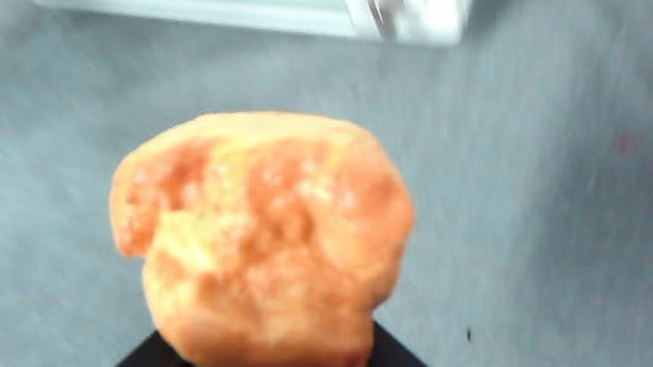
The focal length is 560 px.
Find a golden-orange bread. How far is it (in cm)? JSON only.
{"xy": [263, 243], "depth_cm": 7.9}
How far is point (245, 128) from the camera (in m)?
0.094
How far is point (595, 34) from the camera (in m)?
0.326
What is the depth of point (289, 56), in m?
0.400
